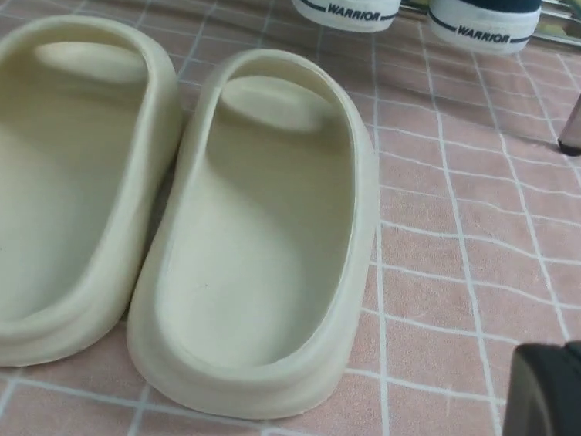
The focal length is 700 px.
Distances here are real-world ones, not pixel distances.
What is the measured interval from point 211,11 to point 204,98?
28.9 cm

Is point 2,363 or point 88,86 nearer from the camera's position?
point 2,363

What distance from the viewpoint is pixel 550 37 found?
0.53 metres

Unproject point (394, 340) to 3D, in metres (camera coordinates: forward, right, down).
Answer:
(0.334, 0.050, 0.059)

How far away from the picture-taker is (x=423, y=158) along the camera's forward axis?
1.590 ft

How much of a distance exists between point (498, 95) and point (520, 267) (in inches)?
9.47

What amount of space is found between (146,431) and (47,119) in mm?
201

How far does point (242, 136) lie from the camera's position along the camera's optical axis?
418mm

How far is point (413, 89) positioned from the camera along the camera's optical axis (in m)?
0.57

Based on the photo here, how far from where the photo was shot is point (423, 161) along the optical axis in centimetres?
48.1

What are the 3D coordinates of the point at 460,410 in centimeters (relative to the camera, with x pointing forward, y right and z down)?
(30.7, 7.4, 8.4)

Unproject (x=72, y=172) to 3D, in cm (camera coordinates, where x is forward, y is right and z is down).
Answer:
(36.3, -11.4, -2.4)

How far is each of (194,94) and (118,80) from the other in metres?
0.08

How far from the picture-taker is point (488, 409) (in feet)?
1.02

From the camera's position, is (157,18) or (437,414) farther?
(157,18)

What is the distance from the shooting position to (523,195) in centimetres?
47.1

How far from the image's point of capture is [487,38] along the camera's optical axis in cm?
45.5

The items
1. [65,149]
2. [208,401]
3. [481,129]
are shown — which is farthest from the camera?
[481,129]

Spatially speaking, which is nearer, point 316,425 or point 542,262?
point 316,425

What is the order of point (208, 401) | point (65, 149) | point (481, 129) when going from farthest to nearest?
1. point (481, 129)
2. point (65, 149)
3. point (208, 401)

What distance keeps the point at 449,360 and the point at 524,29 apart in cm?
24.4

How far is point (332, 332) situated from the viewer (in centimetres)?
28.8

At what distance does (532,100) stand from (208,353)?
0.43m
